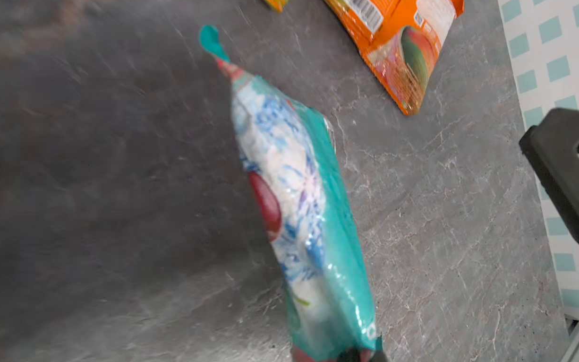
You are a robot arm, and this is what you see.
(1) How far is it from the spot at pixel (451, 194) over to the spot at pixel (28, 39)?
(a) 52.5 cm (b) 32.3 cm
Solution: b
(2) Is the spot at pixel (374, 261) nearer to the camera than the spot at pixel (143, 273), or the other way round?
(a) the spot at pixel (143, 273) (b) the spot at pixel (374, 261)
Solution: a
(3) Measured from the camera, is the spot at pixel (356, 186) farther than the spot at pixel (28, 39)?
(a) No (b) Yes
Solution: b
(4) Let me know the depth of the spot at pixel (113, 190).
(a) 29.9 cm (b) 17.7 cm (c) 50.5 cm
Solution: b
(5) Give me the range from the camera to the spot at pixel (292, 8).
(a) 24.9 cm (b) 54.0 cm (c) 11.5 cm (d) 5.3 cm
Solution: a
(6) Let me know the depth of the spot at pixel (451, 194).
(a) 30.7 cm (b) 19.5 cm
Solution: a
